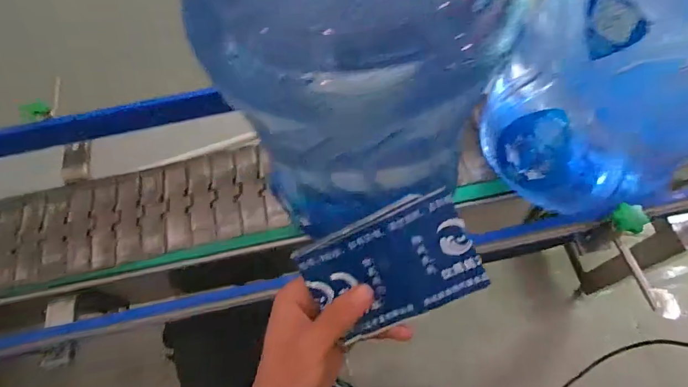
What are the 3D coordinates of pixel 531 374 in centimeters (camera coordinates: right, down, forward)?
(52.5, 50.7, 115.7)

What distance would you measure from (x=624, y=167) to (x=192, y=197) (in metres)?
0.60

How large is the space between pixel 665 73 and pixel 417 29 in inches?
12.47

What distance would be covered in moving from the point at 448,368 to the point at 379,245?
102.2 cm

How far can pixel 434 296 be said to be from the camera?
295 millimetres

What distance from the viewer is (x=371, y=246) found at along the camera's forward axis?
11.47 inches

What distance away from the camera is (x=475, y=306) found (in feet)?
3.87

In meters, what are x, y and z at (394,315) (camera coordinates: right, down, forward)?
(0.037, 0.089, 0.302)

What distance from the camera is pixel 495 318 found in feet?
3.87

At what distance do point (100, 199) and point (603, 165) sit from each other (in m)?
0.73

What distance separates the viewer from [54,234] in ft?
2.14

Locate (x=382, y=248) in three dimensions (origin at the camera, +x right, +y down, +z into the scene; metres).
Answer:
(0.027, 0.039, 0.291)

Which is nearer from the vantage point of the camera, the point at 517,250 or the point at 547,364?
the point at 517,250

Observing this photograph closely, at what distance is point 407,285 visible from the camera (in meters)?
0.30

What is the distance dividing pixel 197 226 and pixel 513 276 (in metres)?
0.94

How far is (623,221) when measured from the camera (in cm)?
47.4

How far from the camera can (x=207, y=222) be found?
63.0 centimetres

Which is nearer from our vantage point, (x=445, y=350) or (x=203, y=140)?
(x=203, y=140)

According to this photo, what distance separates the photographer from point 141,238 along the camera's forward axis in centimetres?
63.4

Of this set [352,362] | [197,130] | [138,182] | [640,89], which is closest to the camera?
[640,89]

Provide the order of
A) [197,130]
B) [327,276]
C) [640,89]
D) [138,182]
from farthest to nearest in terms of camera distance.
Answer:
[197,130], [138,182], [640,89], [327,276]

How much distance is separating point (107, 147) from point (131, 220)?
192mm

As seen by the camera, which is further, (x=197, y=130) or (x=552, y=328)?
(x=552, y=328)
